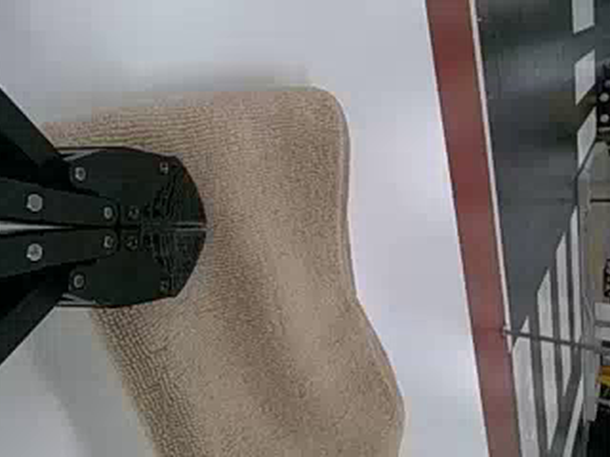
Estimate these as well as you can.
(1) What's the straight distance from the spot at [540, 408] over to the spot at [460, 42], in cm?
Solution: 406 cm.
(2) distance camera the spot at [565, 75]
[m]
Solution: 4.82 m.
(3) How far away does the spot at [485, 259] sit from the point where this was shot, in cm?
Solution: 287 cm.
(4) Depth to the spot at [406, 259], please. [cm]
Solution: 39 cm.
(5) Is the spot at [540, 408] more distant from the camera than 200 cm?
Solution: Yes.
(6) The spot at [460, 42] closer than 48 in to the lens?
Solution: No.
